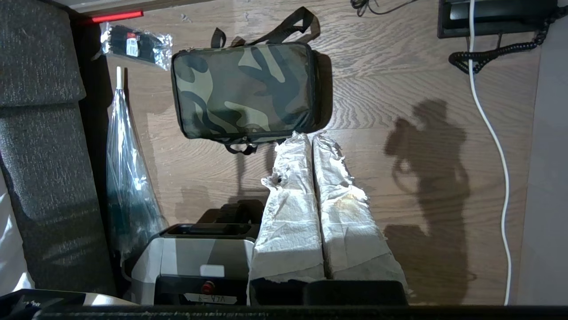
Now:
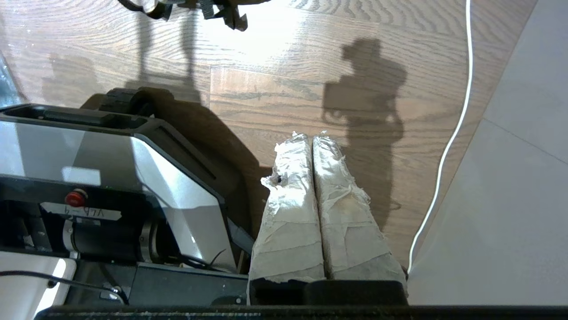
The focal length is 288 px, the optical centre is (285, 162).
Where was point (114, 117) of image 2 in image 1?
[230, 226]
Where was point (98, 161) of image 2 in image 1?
[223, 259]
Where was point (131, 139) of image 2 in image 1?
[244, 241]
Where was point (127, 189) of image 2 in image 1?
[240, 277]
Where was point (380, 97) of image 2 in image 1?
[427, 180]
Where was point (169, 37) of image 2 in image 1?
[257, 163]
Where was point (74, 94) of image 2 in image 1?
[194, 211]
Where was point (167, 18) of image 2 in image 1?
[255, 152]
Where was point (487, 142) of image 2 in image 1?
[540, 205]
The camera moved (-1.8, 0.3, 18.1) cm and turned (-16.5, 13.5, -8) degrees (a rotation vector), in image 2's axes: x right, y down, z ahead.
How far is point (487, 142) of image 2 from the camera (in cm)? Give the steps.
Match in image 1: (540, 205)
Lens distortion: small
With the camera's turn undone = (540, 205) rotated by (16.5, -13.5, 8) degrees = (434, 146)
Parallax in x = 434 - 487 = -53 px
Pixels from centre = 434 - 285 = 149 px
Depth = (focal length · move right - pixels from centre · move ahead) / parallax = (288 · (-1.8) - 149 · 18.1) / (-53) = (-518.4 - 2696.9) / (-53) = -3215.3 / (-53) = 60.7 cm
